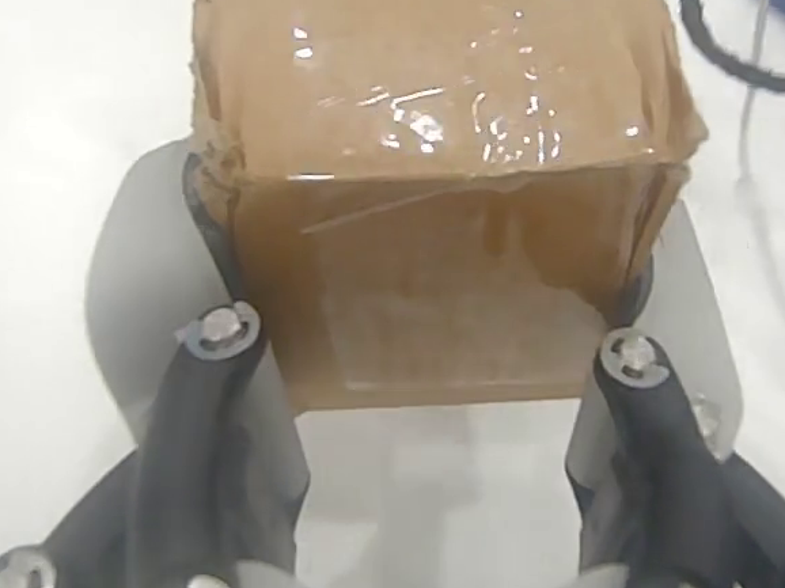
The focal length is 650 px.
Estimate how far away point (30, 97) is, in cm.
25.0
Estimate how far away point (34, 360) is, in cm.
18.3
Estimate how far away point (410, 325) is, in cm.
11.3
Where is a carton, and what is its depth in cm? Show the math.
Location: (437, 60)
Opposite edges: (190, 145), (700, 145)
Apparent size = 700 - 190 = 510 px
Actual size ~ 7.5 cm
Depth = focal length * actual size / apparent size = 650 * 7.5 / 510 = 9.6 cm
